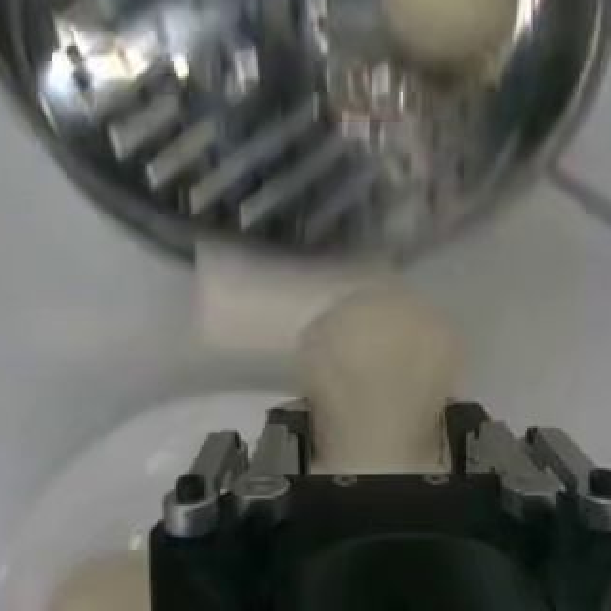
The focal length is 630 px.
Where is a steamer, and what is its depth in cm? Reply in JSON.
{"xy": [230, 136], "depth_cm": 32.6}
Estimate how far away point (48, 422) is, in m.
0.431
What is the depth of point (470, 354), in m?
0.486
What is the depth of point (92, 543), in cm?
42.2
